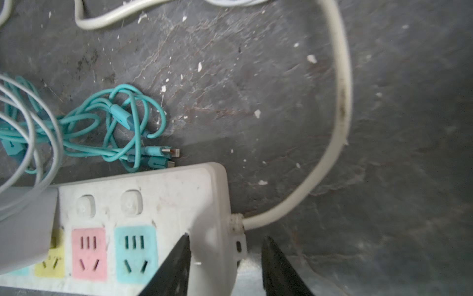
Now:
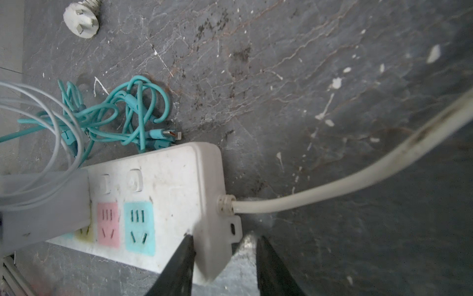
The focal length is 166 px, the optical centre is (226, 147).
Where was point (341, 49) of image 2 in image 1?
[162, 69]
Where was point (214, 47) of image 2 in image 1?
[91, 76]
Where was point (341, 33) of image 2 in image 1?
[161, 59]
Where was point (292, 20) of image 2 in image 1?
[135, 54]
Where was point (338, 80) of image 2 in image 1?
[164, 86]
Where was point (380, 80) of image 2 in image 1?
[182, 83]
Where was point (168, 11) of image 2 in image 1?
[53, 52]
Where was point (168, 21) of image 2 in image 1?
[54, 59]
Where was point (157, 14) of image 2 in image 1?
[44, 54]
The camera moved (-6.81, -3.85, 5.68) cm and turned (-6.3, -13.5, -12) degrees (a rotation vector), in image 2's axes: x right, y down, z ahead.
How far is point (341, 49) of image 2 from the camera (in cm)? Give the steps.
In image 1: (162, 69)
Lens distortion: small, but non-square pixels can throw off triangulation
Depth ≈ 9.0 cm
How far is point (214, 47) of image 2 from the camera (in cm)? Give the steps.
In image 1: (91, 76)
Lens distortion: small, but non-square pixels can throw off triangulation
Depth ≈ 12.9 cm
